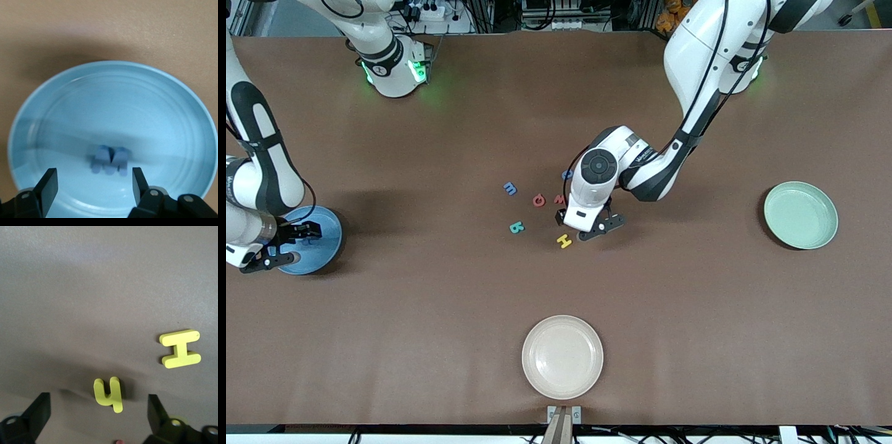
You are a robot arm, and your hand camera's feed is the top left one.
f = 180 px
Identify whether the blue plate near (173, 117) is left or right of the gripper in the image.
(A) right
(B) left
(A) right
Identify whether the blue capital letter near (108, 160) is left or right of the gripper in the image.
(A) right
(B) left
(A) right
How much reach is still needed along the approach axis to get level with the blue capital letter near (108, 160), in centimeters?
1.6 centimeters
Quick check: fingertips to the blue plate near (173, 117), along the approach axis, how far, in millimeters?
9 millimeters
